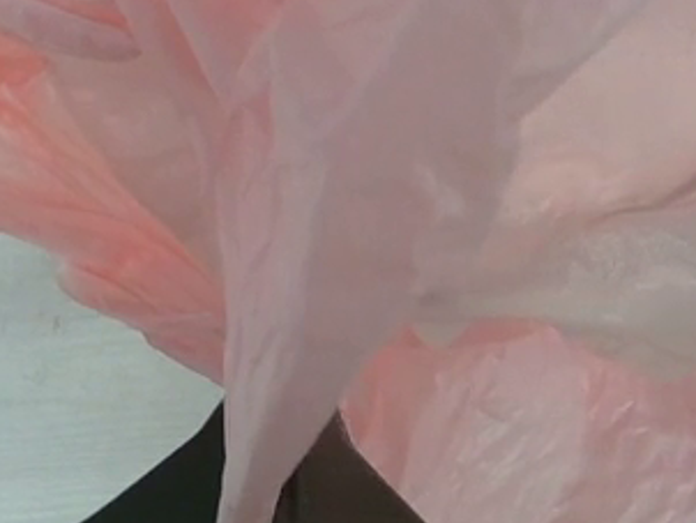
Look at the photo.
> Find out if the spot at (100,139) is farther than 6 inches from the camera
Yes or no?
Yes
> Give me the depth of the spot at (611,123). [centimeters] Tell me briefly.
The spot at (611,123) sits 25.5 centimeters from the camera.
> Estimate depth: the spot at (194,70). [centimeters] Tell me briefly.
Seen from the camera, the spot at (194,70) lies at a depth of 19.9 centimeters.
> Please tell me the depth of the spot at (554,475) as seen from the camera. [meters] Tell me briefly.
The z-distance from the camera to the spot at (554,475) is 0.272 meters.
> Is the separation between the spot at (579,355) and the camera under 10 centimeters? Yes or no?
No
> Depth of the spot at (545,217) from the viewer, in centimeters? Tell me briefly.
The depth of the spot at (545,217) is 25.4 centimeters.
